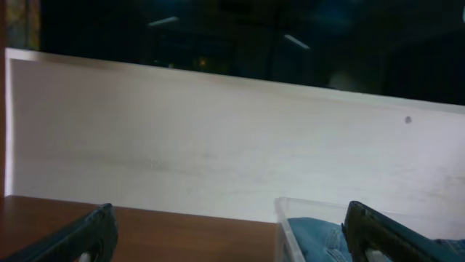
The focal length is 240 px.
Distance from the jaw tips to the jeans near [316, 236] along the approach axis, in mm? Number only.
204
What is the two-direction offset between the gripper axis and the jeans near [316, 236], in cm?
right: 13.9, down: 25.8
